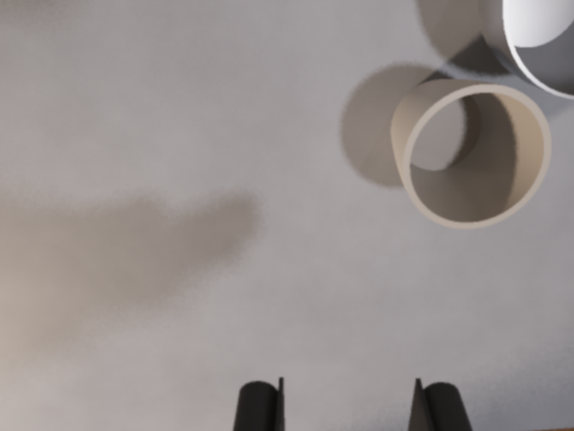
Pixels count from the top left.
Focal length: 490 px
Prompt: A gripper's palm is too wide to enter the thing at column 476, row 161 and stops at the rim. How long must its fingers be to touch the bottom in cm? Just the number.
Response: 6

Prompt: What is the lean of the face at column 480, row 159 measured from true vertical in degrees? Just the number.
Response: 7

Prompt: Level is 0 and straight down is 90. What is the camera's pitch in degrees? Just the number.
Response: 67

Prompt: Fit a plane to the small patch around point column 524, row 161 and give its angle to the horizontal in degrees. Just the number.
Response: 86

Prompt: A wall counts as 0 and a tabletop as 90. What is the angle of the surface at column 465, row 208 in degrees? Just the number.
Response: 4

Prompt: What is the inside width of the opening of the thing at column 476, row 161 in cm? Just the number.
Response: 5

